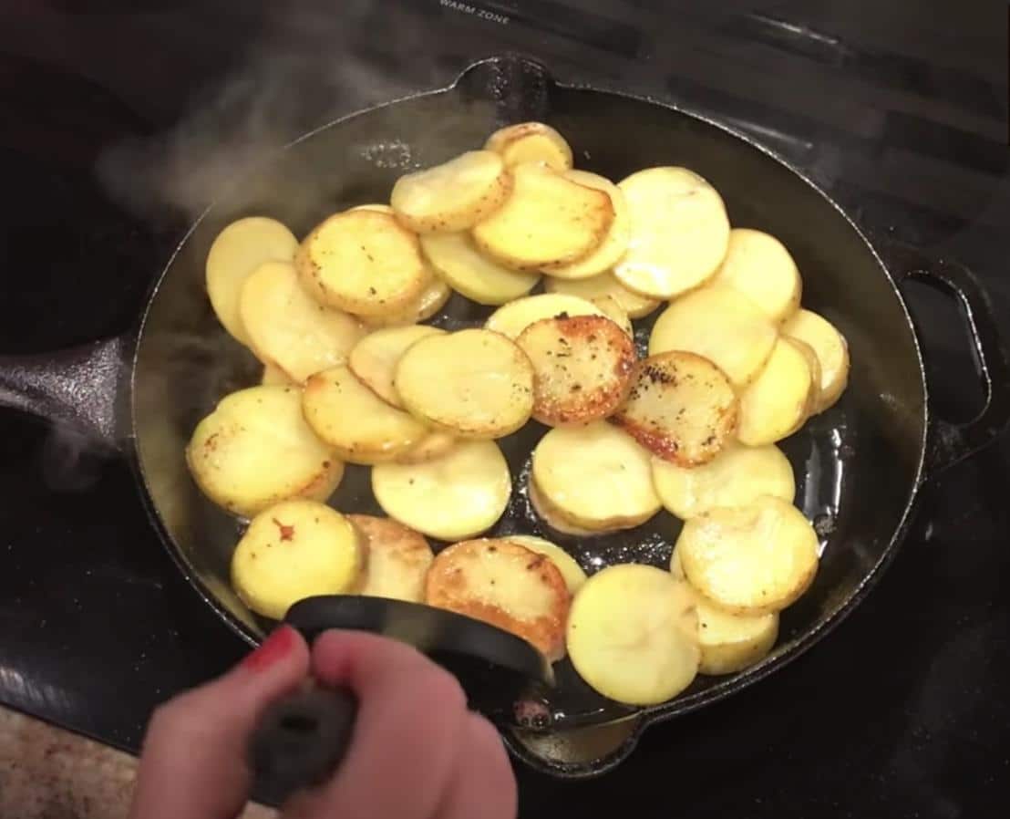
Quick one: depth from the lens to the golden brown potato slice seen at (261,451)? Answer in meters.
0.602
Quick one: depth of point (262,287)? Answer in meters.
0.631
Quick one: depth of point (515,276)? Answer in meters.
0.642
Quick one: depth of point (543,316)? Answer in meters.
0.629
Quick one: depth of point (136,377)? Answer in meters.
0.584
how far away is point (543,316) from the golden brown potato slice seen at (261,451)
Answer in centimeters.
12.1
